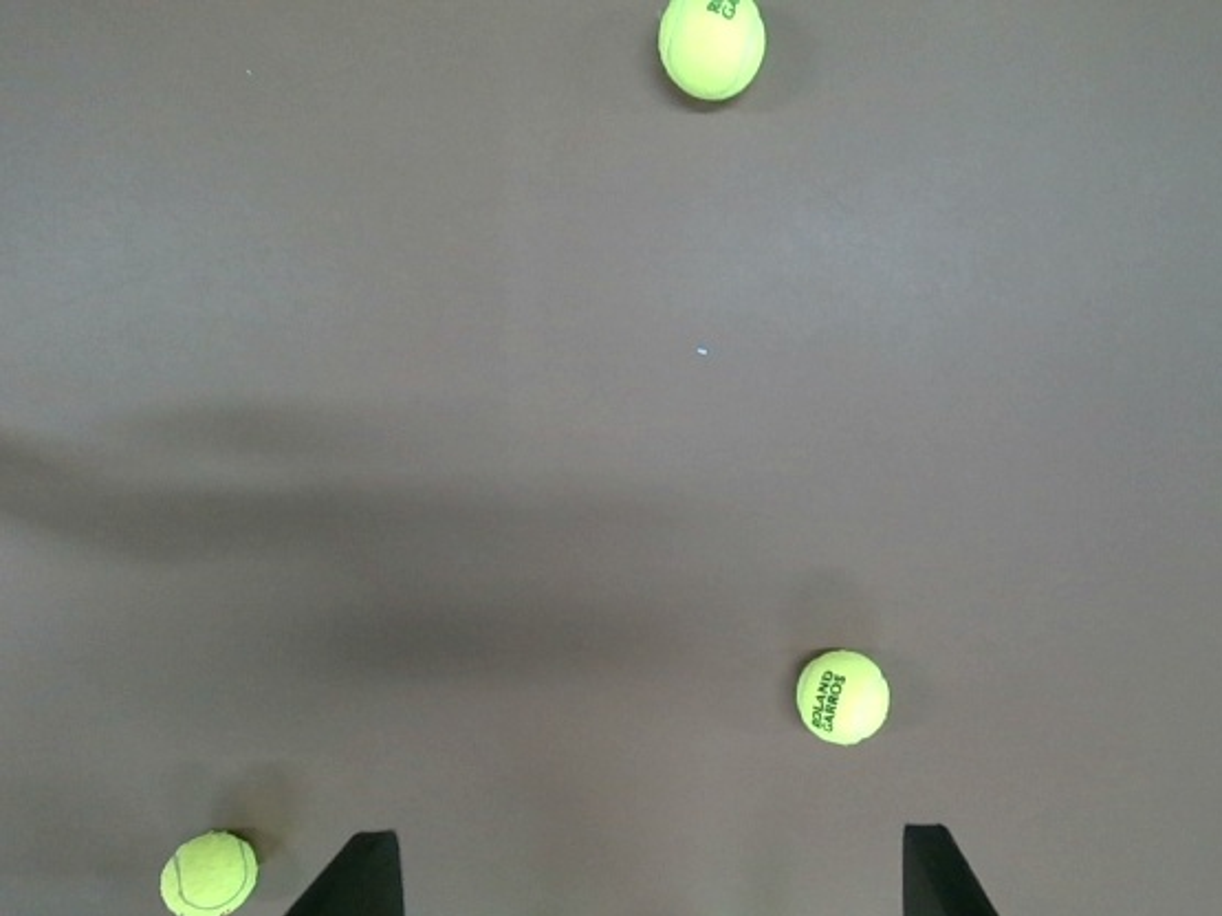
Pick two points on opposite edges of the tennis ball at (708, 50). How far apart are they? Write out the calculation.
Physical size ≈ 6.8 cm
Edge pixels: (659, 50), (765, 50)
Size in pixels = 765 - 659 = 106 px
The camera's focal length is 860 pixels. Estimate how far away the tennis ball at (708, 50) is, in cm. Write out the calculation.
Distance = focal length × physical size / size in pixels = 860 × 6.8 / 106 = 55.2 cm
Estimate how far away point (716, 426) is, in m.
0.632
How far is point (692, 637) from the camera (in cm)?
66.5
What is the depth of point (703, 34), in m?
0.526
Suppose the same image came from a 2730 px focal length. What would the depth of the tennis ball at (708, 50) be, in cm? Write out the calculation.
Distance = focal length × physical size / size in pixels = 2730 × 6.8 / 106 = 175.1 cm
